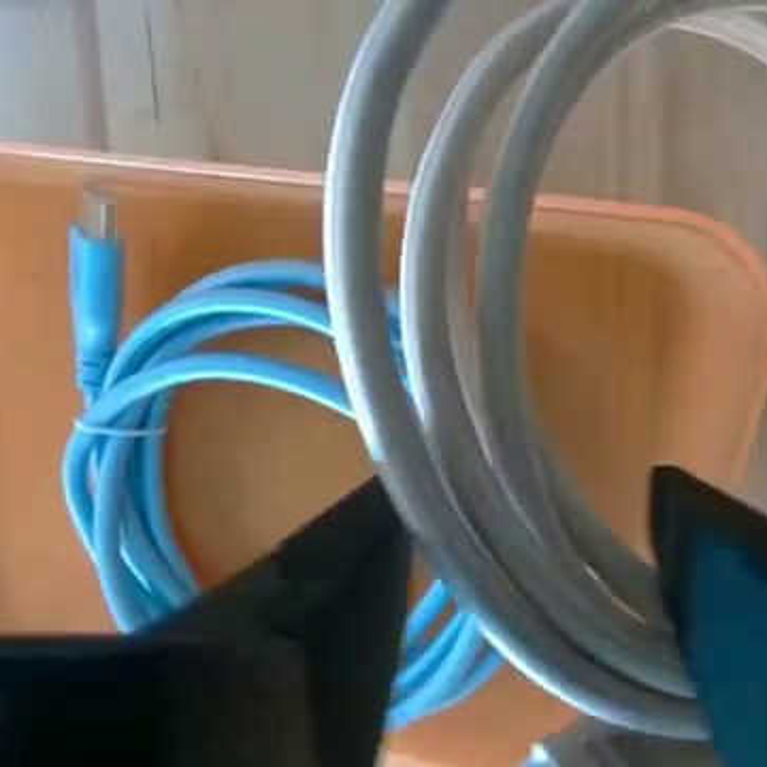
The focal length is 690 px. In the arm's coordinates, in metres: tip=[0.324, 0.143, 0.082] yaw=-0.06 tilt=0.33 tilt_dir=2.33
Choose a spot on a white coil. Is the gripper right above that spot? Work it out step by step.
White coil: at (508, 608)
Where the gripper would land: (544, 511)
Gap right in the image ≈ -0.002 m
Gap up in the image ≈ -0.008 m
Image right, in the arm's axes = (cos(yaw), sin(yaw)) = (cos(-0.06), sin(-0.06)) = (0.998, -0.060)
Image up, in the arm's axes = (-sin(yaw), cos(yaw)) = (0.060, 0.998)
Move = gap right × image right + gap up × image up = -0.002 × (0.998, -0.060) + (-0.008) × (0.060, 0.998) = (-0.002, -0.008) m
Target = tip + move = (0.324, 0.143) + (-0.002, -0.008) = (0.322, 0.135) m
Length of the move = √((-0.002)² + (-0.008)²) = 0.008 m
Lined up (within 0.02 m)? 0.008 < 0.02, so yes
